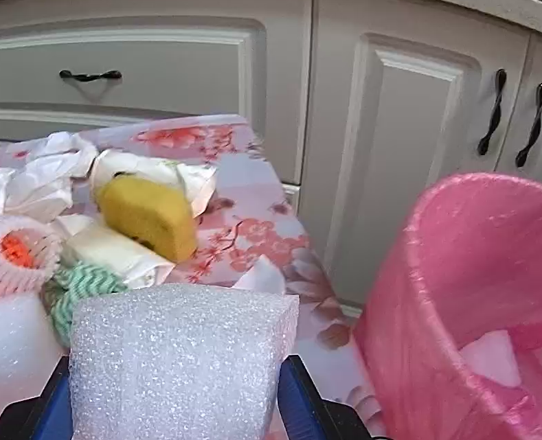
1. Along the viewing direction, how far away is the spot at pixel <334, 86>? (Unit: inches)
22.6 in.
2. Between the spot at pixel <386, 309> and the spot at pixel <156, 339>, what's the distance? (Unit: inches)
6.1 in.
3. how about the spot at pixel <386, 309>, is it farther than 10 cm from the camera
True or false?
True.
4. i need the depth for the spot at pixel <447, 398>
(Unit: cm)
16.0 cm.
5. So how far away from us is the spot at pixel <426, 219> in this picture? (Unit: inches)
10.0 in.
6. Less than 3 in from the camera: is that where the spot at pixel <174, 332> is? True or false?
False.
